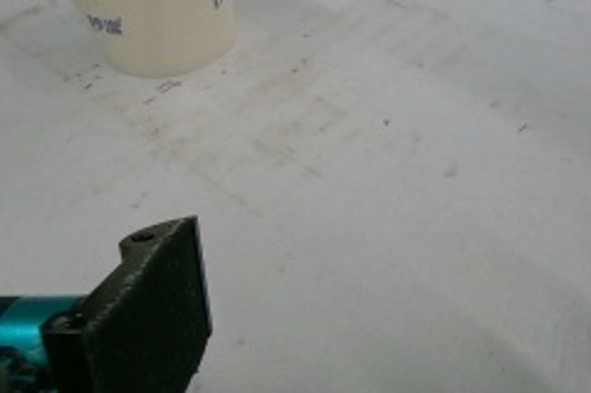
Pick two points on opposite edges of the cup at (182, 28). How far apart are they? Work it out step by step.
Real size ~ 5.0 cm
Opposite edges: (90, 28), (233, 28)
Apparent size = 233 - 90 = 143 px
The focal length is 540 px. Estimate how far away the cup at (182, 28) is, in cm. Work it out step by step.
Distance = focal length * real size / apparent size = 540 * 5.0 / 143 = 18.9 cm
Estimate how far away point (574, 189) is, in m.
0.154
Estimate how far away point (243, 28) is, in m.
0.219
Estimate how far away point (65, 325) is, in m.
0.066
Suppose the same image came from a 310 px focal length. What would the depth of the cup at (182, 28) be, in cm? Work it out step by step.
Distance = focal length * real size / apparent size = 310 * 5.0 / 143 = 10.8 cm
